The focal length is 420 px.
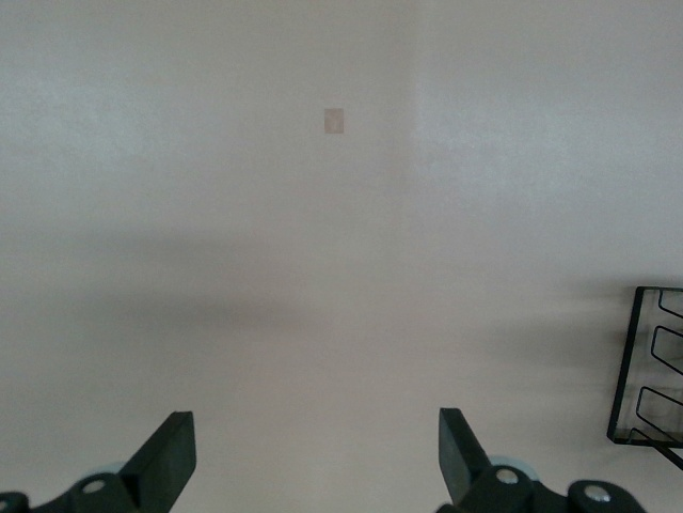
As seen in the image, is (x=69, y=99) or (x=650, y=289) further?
(x=650, y=289)

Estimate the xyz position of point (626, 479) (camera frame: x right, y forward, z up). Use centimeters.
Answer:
(41.1, 59.8, -31.8)

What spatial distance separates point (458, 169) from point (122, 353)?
51.0 cm

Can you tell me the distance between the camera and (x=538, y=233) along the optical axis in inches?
21.06

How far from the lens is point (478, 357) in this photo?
22.22 inches

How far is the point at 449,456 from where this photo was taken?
133 mm

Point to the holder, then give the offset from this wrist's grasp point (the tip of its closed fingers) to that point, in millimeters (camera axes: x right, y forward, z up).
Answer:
[641,364], offset (421, 403, -81)

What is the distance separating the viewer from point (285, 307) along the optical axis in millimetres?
551

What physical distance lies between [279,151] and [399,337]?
289 millimetres

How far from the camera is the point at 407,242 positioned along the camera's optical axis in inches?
21.11

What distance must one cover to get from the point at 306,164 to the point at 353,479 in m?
0.449

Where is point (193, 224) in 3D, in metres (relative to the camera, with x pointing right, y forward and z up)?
(-0.194, 0.531, 0.046)

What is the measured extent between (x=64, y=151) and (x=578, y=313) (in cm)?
70.0

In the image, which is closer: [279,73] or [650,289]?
[279,73]

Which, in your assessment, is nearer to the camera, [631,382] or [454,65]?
[454,65]

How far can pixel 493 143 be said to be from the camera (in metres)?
0.515

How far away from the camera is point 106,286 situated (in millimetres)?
545

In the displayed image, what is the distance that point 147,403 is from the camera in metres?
0.575
